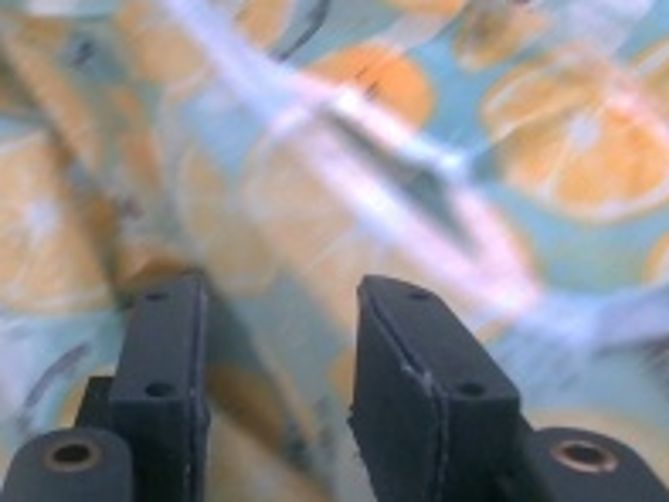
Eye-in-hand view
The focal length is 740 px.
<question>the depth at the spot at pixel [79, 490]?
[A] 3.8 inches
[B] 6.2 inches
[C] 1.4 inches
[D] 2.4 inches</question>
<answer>D</answer>
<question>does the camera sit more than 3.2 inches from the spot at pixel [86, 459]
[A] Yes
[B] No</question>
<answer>B</answer>
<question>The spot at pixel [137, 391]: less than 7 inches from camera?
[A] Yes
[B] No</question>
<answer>A</answer>
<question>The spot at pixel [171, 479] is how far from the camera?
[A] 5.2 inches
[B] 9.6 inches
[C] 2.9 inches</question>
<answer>C</answer>
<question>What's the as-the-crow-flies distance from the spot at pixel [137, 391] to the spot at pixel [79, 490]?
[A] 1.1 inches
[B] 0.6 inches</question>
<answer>B</answer>
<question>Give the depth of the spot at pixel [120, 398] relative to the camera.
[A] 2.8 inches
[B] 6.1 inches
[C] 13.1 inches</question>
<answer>A</answer>
